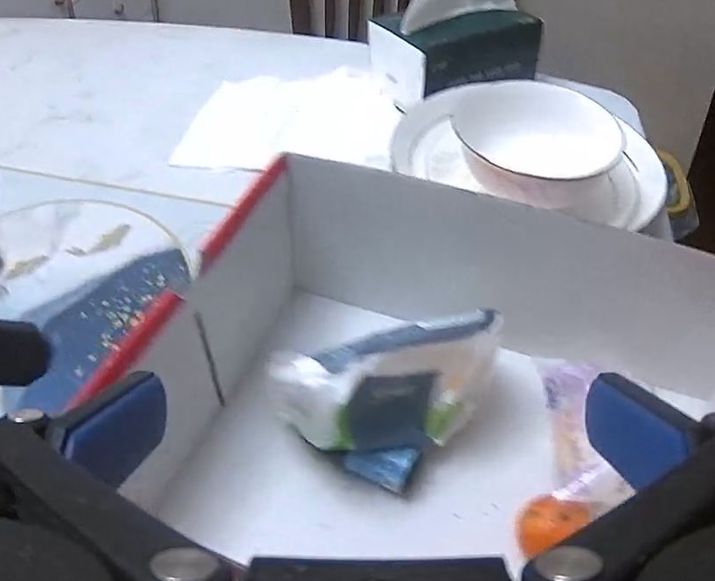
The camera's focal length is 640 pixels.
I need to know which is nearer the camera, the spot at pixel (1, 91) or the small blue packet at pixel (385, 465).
The small blue packet at pixel (385, 465) is in front.

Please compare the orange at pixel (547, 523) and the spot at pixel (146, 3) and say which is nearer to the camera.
I'd say the orange at pixel (547, 523).

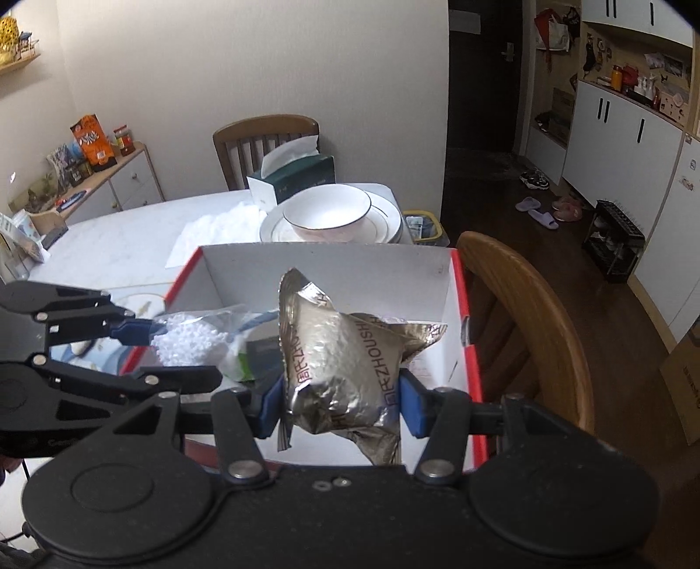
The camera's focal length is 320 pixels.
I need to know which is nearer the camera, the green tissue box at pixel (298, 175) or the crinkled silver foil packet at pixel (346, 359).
The crinkled silver foil packet is in front.

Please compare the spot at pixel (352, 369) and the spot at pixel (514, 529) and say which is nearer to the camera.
I'd say the spot at pixel (514, 529).

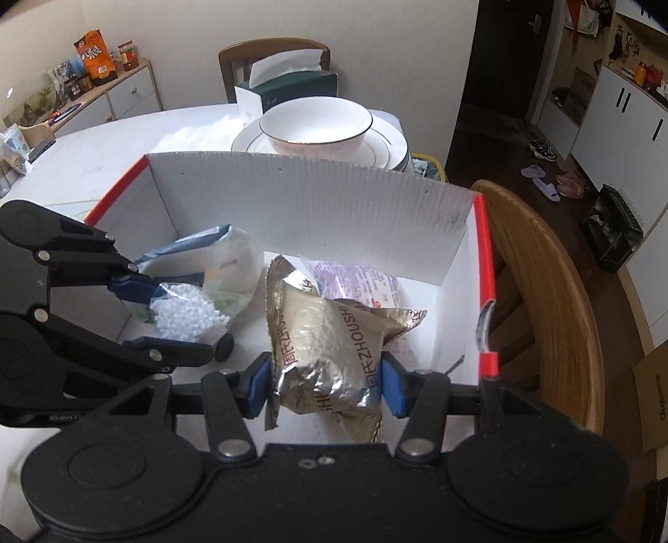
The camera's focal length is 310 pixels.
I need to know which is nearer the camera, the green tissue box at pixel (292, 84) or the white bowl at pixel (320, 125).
The white bowl is in front.

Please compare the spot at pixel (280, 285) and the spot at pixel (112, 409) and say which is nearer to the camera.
I'd say the spot at pixel (112, 409).

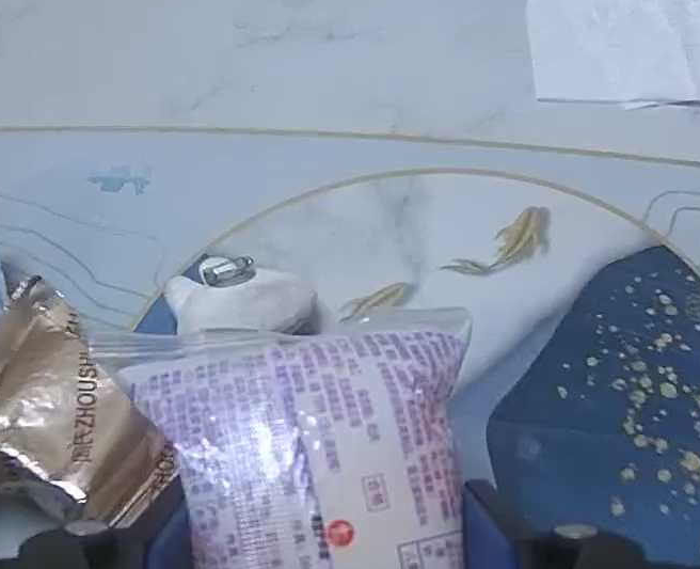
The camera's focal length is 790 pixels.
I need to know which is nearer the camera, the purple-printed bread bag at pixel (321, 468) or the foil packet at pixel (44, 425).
The purple-printed bread bag is in front.

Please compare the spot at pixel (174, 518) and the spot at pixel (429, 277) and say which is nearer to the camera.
I'd say the spot at pixel (174, 518).

